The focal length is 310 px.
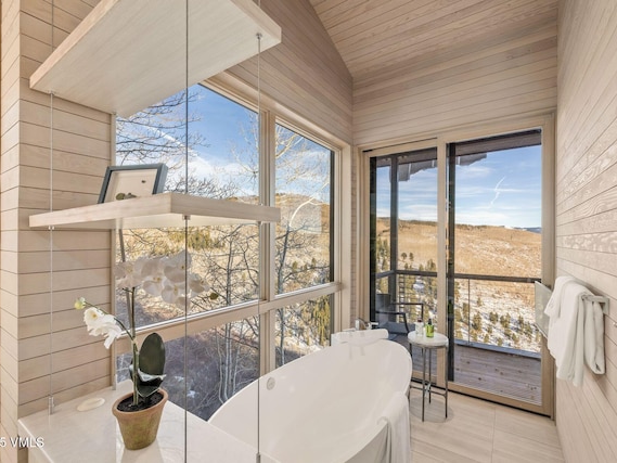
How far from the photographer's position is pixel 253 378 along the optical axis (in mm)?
2120

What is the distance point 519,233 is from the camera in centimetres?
258

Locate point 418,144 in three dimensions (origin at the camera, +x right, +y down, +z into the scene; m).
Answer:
(1.09, -0.86, 3.06)

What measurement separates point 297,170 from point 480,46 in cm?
191

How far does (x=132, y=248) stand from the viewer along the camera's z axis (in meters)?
1.36

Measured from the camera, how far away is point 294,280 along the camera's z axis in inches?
104

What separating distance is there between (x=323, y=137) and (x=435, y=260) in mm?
1611

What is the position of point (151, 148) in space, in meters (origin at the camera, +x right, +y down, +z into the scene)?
(-0.70, -0.38, 1.41)

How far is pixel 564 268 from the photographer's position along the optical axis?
1.98 meters

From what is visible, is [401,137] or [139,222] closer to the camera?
[139,222]

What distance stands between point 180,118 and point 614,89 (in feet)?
5.86

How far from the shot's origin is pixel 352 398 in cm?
228

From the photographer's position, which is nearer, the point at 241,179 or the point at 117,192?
the point at 117,192

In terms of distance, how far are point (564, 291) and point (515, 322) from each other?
4.39 feet

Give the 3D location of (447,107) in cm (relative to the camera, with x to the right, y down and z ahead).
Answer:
(126, -112, 280)

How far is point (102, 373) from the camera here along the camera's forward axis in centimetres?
128

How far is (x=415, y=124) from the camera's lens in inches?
116

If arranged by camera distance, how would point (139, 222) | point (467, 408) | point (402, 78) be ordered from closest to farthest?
1. point (139, 222)
2. point (467, 408)
3. point (402, 78)

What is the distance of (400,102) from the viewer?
10.00 ft

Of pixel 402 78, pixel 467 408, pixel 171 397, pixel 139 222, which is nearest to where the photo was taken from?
pixel 139 222

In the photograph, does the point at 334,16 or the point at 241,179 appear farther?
the point at 334,16

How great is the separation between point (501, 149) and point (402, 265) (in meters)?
1.37

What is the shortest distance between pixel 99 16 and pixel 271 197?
5.18ft
